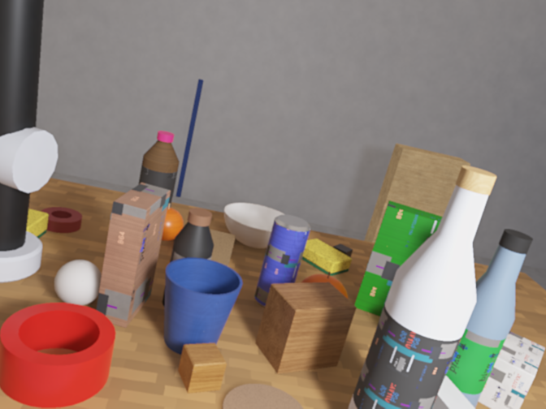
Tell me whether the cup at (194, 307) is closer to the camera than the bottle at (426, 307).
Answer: no
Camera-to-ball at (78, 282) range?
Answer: around 24.1 inches
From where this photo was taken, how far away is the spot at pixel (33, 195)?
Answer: around 36.6 inches
